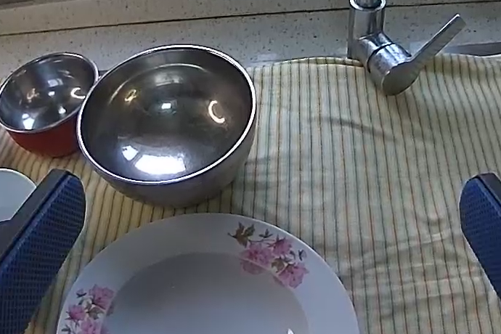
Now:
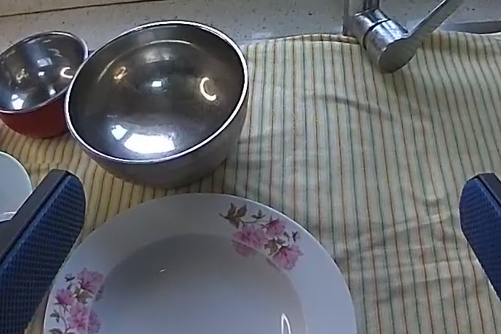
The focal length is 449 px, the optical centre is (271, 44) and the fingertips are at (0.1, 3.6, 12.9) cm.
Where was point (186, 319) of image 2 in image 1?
out of view
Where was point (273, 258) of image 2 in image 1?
[279, 276]
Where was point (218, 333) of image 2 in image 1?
out of view
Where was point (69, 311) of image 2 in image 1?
[80, 326]
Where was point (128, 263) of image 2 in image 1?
[138, 279]
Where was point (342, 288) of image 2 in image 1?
[347, 304]
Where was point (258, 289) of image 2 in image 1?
[264, 305]
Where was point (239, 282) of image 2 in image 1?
[246, 299]
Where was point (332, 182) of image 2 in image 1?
[336, 202]
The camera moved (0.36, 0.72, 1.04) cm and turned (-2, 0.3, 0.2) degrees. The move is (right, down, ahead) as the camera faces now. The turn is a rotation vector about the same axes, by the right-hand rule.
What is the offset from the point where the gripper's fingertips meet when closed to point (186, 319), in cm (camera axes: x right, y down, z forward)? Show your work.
In image 1: out of view, so can't triangulate
Depth by eye ~ 25.5 cm
Right of the camera ~ -5.6 cm
Down from the camera ~ 18.3 cm
Offset = (right, down, depth) - fingertips = (-5.6, 18.3, 25.5) - (0.1, 3.6, 12.9) = (-5.7, 14.7, 12.6) cm
Between the fingers? no
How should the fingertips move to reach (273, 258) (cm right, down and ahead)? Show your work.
In image 1: (279, 276)
Lens distortion: too large to triangulate
Depth by eye ~ 27.4 cm
Right of the camera ~ 0.1 cm
Down from the camera ~ 14.2 cm
Offset = (right, down, depth) - fingertips = (0.1, 14.2, 27.4) - (0.1, 3.6, 12.9) = (0.0, 10.6, 14.5) cm
Between the fingers? no
